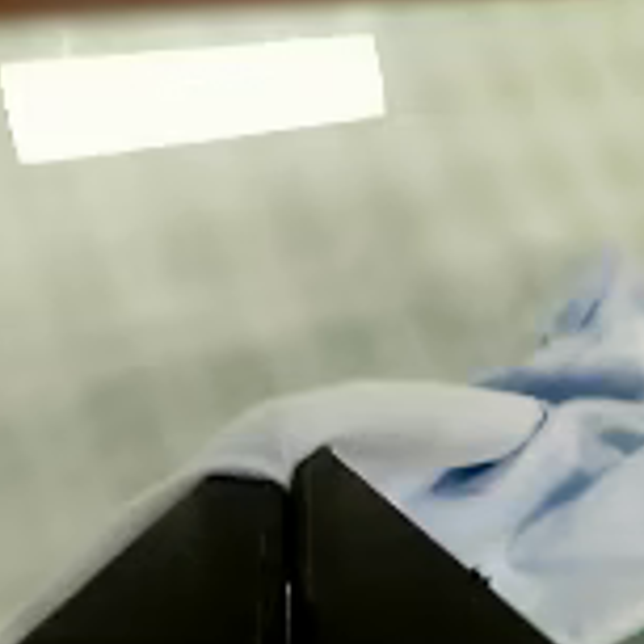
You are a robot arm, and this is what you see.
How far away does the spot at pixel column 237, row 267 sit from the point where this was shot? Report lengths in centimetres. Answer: The spot at pixel column 237, row 267 sits about 60.4 cm away.
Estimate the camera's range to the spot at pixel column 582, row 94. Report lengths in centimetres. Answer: I'd estimate 79.0 cm.
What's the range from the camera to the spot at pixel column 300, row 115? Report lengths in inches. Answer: Around 26.0 in.
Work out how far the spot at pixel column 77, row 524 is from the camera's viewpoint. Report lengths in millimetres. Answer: It's 513 mm away.
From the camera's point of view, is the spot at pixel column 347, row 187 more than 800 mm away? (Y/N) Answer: N
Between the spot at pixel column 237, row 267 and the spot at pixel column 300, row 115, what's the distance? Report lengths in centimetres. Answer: I get 12.2 cm.
